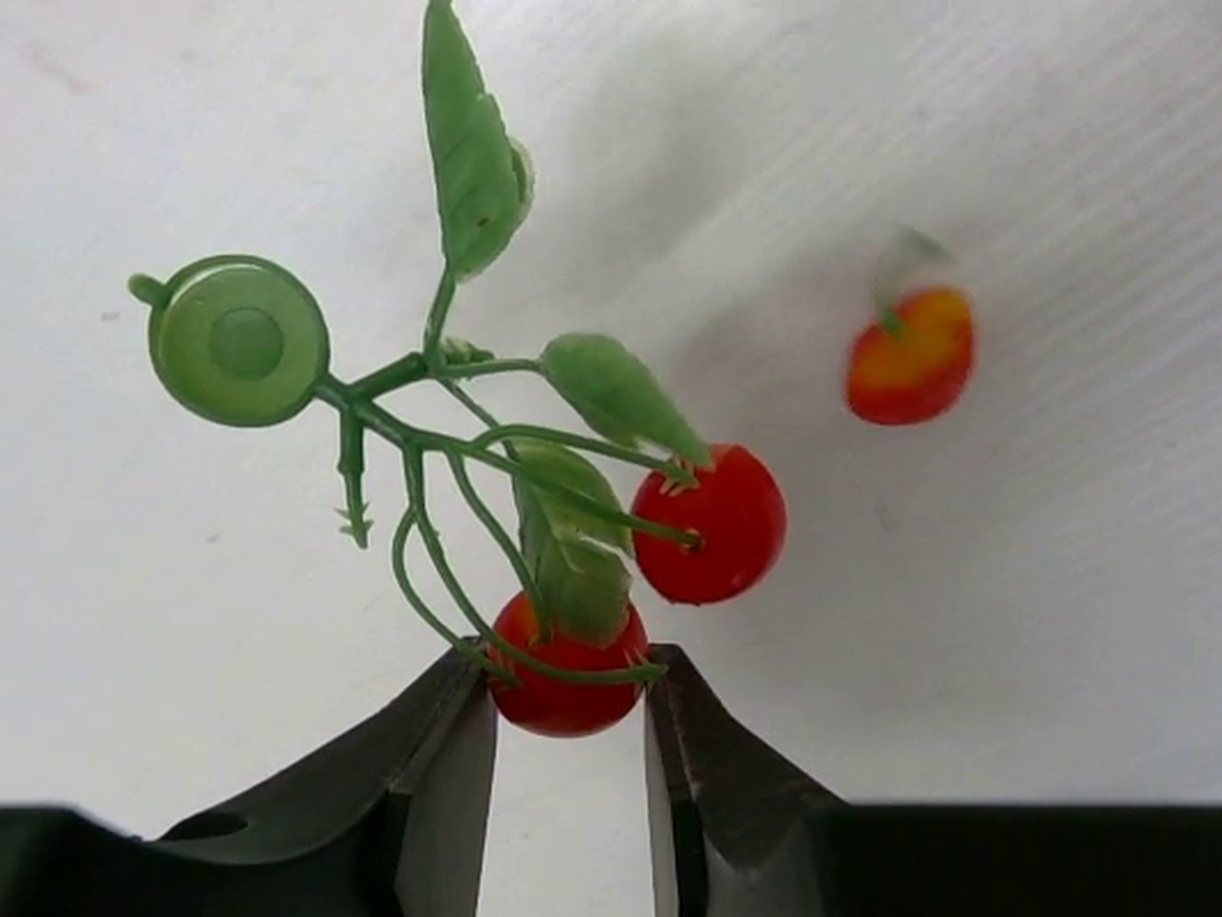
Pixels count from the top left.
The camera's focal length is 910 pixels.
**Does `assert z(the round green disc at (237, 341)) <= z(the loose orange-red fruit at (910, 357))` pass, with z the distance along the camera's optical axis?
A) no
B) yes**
B

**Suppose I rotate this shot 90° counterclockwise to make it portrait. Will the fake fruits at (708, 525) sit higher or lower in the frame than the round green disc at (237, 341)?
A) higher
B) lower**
A

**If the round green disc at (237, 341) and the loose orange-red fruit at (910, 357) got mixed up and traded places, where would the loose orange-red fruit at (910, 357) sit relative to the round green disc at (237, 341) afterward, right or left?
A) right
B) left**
B

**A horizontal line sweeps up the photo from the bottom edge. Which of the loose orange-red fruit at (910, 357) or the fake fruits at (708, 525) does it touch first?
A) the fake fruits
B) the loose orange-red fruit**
A

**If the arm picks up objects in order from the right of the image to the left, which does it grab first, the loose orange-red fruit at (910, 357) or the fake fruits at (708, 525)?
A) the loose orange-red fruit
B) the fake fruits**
A

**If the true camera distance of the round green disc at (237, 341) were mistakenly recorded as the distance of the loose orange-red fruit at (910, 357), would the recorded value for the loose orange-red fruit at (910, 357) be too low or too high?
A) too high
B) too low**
B

